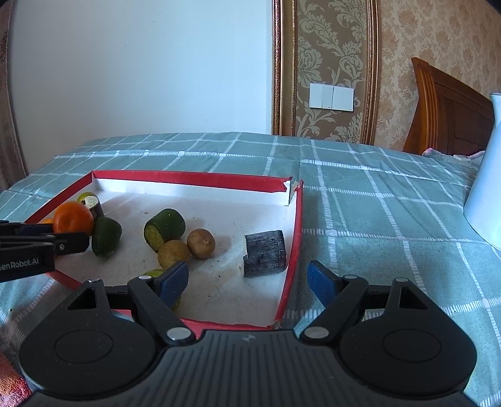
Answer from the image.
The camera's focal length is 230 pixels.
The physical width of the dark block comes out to 3.2 cm.
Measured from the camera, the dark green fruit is 19.2 cm away.
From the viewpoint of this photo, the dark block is 16.9 cm away.
